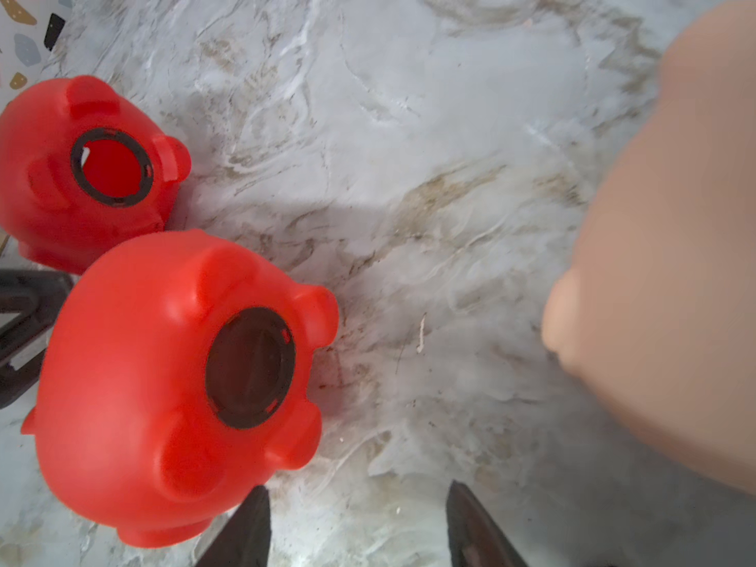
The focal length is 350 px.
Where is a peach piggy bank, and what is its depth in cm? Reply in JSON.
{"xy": [703, 307], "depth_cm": 7.1}
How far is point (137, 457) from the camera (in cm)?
10.3
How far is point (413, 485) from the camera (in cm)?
15.7
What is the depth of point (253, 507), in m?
0.084
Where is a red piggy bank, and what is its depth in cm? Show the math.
Location: (84, 170)
Edges: (19, 249), (133, 105)
Apparent span = sqrt((133 - 19)^2 + (249 - 105)^2) = 184 px
Actual span ≈ 11.1 cm
Distance = focal length * actual span / apparent span = 350 * 11.1 / 184 = 21.1 cm
